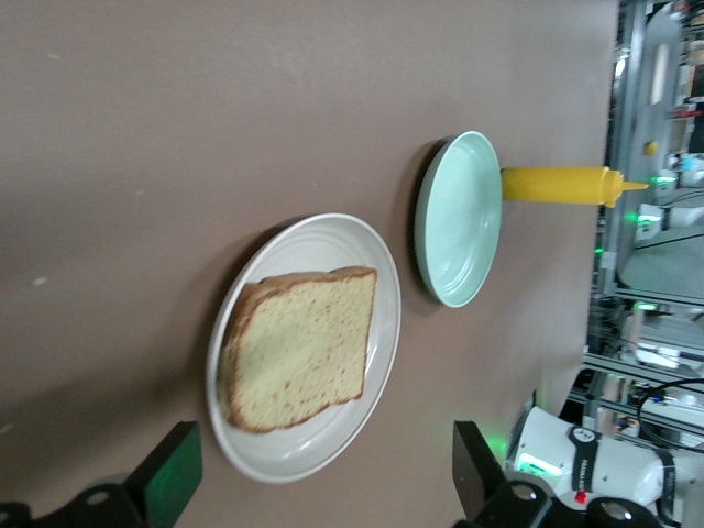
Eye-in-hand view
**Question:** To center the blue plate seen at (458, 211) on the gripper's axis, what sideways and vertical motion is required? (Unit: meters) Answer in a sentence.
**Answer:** Aligning the claw with the blue plate seen at (458, 211) in the tool frame takes 0.136 metres to the right and 0.100 metres up.

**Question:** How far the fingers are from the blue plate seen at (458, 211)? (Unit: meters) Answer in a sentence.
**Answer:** Measured from the fingertips, the blue plate is 0.407 metres away.

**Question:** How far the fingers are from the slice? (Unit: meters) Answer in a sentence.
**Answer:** Measured from the fingertips, the slice is 0.143 metres away.

